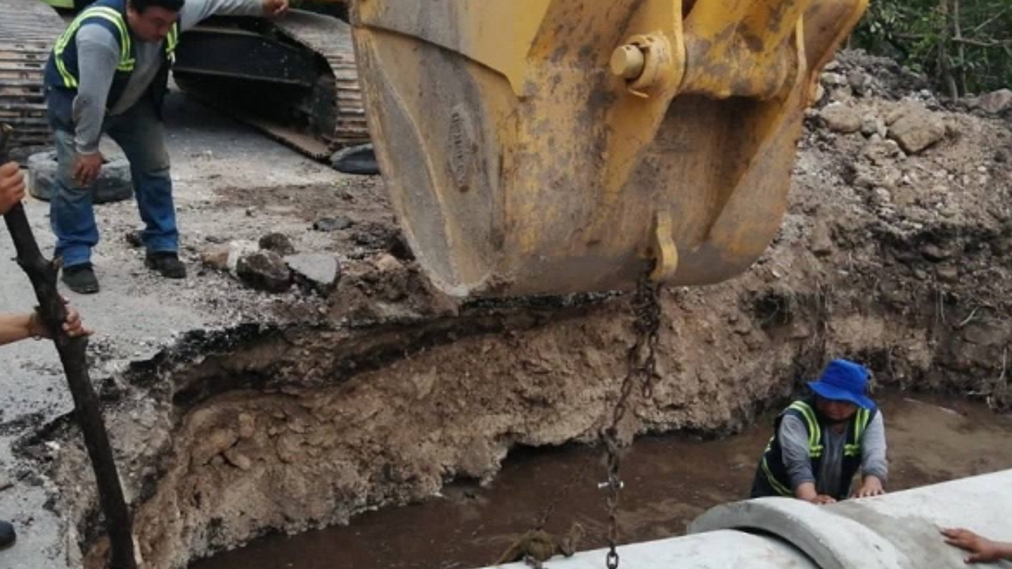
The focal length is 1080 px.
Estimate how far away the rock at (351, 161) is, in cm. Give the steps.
Opposite edges: (328, 160), (377, 161)
Real span ≈ 35.3 cm
Apparent span = √((377 - 328)² + (161 - 160)²) = 49 px
Depth = focal length × real span / apparent span = 1080 × 35.3 / 49 = 778.0 cm
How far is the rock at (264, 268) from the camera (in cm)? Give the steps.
Opposite edges: (235, 264), (293, 278)
Real span ≈ 29.9 cm
Apparent span = √((293 - 235)² + (278 - 264)²) = 60 px
Depth = focal length × real span / apparent span = 1080 × 29.9 / 60 = 538.2 cm
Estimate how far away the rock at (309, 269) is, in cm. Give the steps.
Opposite edges: (286, 265), (340, 265)
Real span ≈ 27.5 cm
Apparent span = 340 - 286 = 54 px
Depth = focal length × real span / apparent span = 1080 × 27.5 / 54 = 550.0 cm
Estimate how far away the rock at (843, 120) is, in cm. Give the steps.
Opposite edges: (818, 117), (862, 117)
Real span ≈ 33.8 cm
Apparent span = 862 - 818 = 44 px
Depth = focal length × real span / apparent span = 1080 × 33.8 / 44 = 829.6 cm
